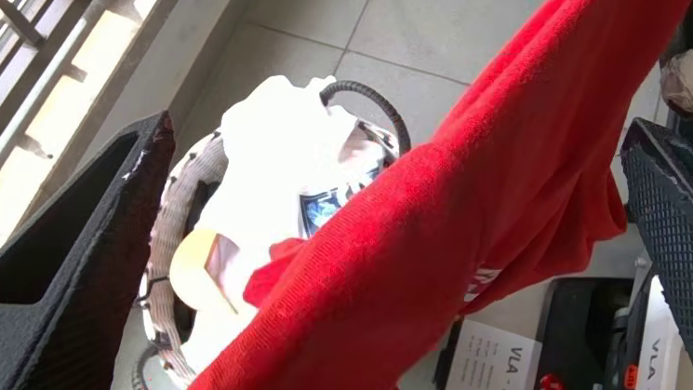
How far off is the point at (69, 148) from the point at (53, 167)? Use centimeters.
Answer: 3.5 cm
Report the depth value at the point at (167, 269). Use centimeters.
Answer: 75.6 cm
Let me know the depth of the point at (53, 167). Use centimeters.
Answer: 87.7 cm
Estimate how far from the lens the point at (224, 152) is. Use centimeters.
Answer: 80.8 cm
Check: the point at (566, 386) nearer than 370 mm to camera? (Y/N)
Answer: N
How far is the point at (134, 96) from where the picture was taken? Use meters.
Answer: 1.006 m
